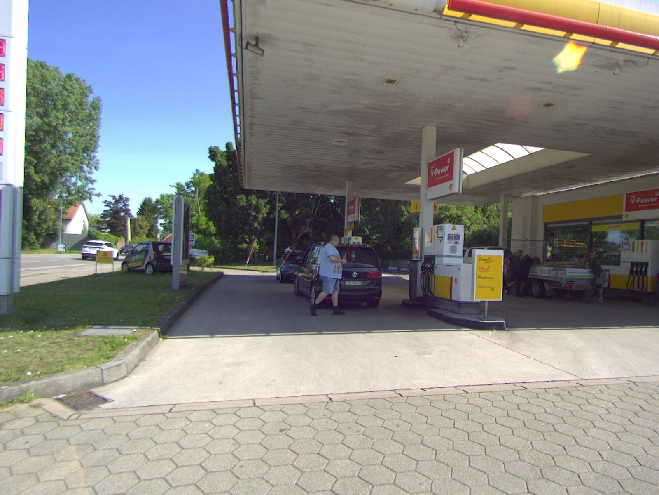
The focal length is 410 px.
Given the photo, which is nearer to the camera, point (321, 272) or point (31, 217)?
point (321, 272)

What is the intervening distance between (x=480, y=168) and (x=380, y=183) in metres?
4.93

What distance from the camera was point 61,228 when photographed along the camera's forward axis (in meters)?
75.2

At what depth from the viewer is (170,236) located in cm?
1215

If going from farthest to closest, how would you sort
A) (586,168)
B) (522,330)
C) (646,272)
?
(586,168) > (646,272) > (522,330)

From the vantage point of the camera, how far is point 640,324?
8.47 meters

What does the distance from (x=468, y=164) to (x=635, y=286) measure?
8923mm

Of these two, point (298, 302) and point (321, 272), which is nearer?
point (321, 272)

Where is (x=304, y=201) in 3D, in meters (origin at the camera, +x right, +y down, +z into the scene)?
(-2.48, -4.40, 40.45)

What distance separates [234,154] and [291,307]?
8521mm

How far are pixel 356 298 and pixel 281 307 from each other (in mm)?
1851

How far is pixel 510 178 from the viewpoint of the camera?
18.2 metres

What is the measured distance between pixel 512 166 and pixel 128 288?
1502 cm

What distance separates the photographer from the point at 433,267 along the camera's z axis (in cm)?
980

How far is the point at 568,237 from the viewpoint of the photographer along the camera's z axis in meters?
20.7

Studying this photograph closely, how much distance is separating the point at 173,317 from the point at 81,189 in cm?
6324

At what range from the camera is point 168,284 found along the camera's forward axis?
40.4 ft

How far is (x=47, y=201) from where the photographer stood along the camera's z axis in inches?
2294

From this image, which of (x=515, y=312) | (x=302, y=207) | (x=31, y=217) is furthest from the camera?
(x=31, y=217)

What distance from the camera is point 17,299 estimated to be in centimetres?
892

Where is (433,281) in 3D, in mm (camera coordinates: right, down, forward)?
(2535, 786, 9827)

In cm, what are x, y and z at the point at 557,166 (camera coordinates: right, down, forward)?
(884, -301, 1543)

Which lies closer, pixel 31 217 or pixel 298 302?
pixel 298 302
